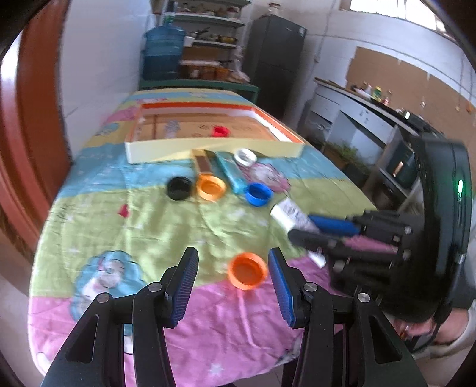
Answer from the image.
> Is the quilt-covered table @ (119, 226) nearer the camera than the red cap @ (220, 131), or is it the reverse?
Of the red cap @ (220, 131) and the quilt-covered table, the one nearer the lens is the quilt-covered table.
> Is the black cap @ (179, 187) nearer the camera than the white cap @ (245, 157), or is it the reverse?
Of the white cap @ (245, 157) and the black cap @ (179, 187), the one nearer the lens is the black cap.
> Is the blue cap @ (258, 194) nearer the camera than the counter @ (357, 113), or is it the reverse?
Of the counter and the blue cap @ (258, 194), the one nearer the lens is the blue cap.
> Estimate the black cap @ (179, 187)'s real width, not how big it looks in the image. (Unit: cm)
For the black cap @ (179, 187), the width is 3.0 cm.
